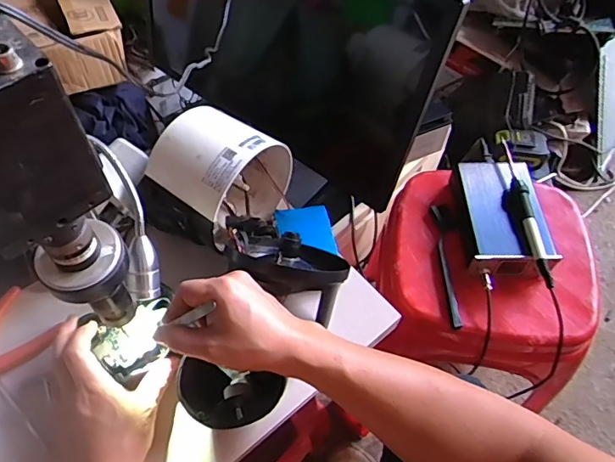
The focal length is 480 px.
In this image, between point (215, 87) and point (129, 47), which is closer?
point (129, 47)

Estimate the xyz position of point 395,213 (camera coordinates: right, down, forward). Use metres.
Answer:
(0.124, -0.024, 0.672)

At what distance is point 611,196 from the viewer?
1.171 metres

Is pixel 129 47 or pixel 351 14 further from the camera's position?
pixel 351 14

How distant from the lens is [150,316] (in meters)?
0.511

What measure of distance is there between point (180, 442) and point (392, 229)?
0.374 m

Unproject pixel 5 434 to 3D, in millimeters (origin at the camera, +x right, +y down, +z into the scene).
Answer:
(-292, 196, 463)

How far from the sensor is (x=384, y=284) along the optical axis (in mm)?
632

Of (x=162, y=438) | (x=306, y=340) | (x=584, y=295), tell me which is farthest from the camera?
(x=584, y=295)

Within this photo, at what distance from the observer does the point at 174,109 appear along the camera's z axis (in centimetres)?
120.0

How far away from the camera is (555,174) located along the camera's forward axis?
3.659ft

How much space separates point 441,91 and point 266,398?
1.186 m

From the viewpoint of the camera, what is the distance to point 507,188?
631 mm

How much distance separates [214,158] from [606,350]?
3.009 ft

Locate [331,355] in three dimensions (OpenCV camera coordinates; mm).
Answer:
(20, 105, 404)

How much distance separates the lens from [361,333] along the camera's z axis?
532 mm

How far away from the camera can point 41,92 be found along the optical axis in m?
0.203

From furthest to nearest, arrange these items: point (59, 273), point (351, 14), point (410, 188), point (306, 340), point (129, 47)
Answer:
1. point (351, 14)
2. point (129, 47)
3. point (410, 188)
4. point (306, 340)
5. point (59, 273)

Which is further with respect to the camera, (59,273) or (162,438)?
(162,438)

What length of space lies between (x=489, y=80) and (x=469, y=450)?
90.8 centimetres

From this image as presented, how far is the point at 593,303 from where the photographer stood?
58.7 cm

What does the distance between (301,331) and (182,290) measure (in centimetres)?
10.9

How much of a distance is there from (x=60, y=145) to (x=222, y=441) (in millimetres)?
343
